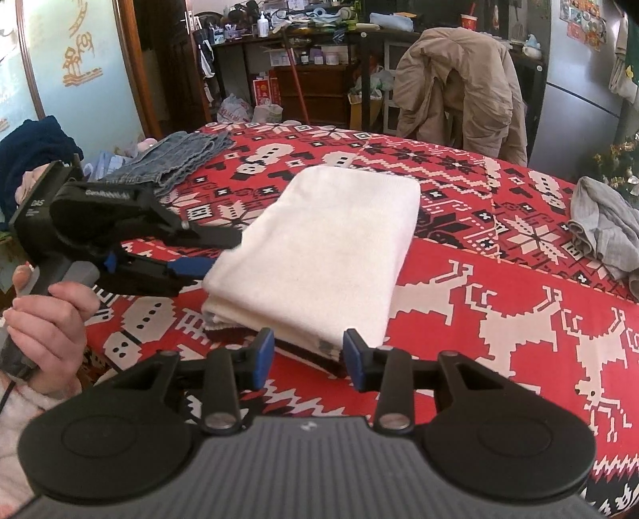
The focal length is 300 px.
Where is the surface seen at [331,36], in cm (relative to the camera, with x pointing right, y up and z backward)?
(14.0, 132.8, -137.1)

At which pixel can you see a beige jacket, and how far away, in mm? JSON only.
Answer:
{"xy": [459, 92], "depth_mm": 858}

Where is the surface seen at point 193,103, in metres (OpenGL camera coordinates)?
(-0.891, 1.245, -1.968)

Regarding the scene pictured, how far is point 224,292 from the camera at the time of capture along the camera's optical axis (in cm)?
21.8

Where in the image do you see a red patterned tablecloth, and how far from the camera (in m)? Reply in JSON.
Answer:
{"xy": [499, 280], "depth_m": 0.254}

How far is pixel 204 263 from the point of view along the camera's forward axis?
22.7 cm

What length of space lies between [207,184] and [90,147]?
1.437m

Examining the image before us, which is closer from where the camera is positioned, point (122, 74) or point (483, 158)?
point (483, 158)

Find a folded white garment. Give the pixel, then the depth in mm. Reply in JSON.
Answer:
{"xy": [335, 247], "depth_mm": 235}

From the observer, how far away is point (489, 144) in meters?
0.877

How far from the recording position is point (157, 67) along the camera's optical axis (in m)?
2.110

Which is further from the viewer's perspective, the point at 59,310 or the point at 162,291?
the point at 162,291

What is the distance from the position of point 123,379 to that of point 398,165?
0.459 metres

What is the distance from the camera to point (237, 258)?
235mm

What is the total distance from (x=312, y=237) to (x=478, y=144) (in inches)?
39.41

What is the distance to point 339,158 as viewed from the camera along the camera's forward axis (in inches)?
18.21

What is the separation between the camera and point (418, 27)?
3.587 feet

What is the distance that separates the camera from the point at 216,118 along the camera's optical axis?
1991mm

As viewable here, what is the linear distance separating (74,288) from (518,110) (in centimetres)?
124.3

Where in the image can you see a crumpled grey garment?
(604, 231)

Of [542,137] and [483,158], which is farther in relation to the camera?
[542,137]
